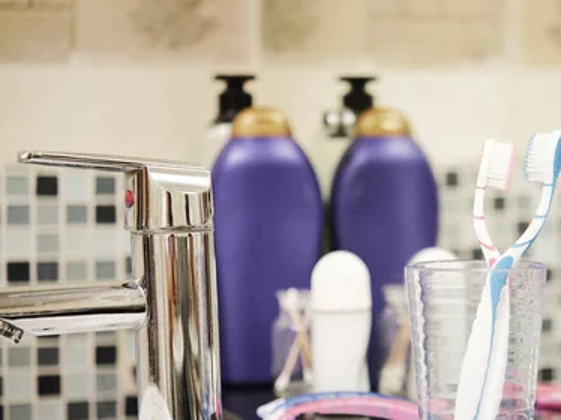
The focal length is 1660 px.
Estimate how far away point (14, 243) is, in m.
1.255
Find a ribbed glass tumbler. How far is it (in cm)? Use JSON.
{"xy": [492, 381], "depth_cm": 88.2}
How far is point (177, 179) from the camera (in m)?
0.916
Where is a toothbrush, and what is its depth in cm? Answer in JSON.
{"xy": [546, 176], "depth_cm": 89.5}
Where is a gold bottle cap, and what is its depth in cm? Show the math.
Pixel: (260, 123)
Opposite edges: (233, 123), (288, 123)
Span in the image = 288 - 233 = 55 px
Physical span ≈ 4.1 cm
Depth = focal length · physical span / span in the image = 1660 · 4.1 / 55 = 123.7 cm
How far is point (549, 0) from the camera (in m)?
1.372
